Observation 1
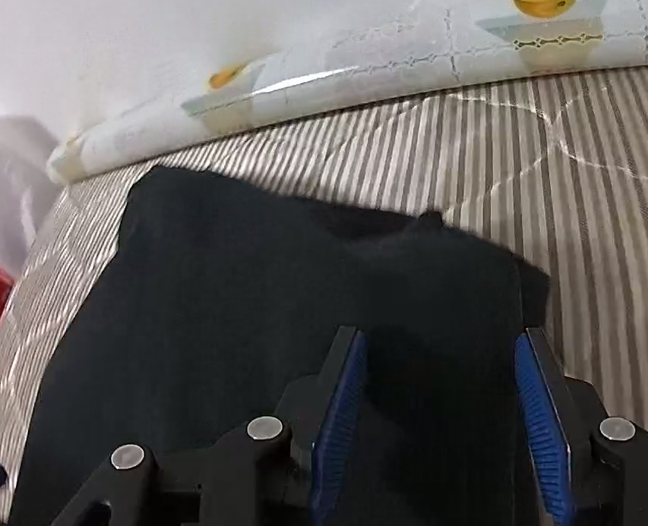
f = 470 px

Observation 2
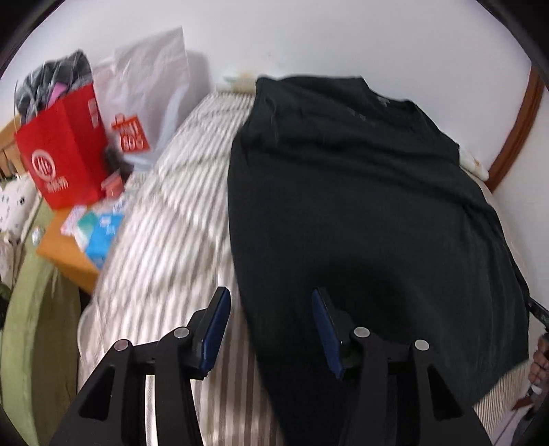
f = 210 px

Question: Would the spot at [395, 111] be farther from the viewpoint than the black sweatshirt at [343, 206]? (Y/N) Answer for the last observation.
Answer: Y

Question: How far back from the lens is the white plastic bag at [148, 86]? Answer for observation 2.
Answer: By my estimate, the white plastic bag at [148, 86] is 27.0 cm from the camera.

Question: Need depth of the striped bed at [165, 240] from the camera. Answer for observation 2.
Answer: Relative to the camera, the striped bed at [165, 240] sits at a depth of 16.0 cm.

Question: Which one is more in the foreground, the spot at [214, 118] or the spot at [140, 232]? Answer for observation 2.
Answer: In the comparison between the spot at [214, 118] and the spot at [140, 232], the closer to the camera is the spot at [140, 232].

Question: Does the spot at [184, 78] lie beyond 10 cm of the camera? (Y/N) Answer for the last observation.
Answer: Y

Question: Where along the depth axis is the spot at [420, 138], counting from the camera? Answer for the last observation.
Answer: The photo places the spot at [420, 138] at a depth of 37.0 cm.

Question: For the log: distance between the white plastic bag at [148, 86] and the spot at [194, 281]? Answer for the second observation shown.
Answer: In the real scene, the white plastic bag at [148, 86] and the spot at [194, 281] are separated by 38.0 cm, point to point.

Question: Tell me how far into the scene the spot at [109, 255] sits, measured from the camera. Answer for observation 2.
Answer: By my estimate, the spot at [109, 255] is 14.2 cm from the camera.

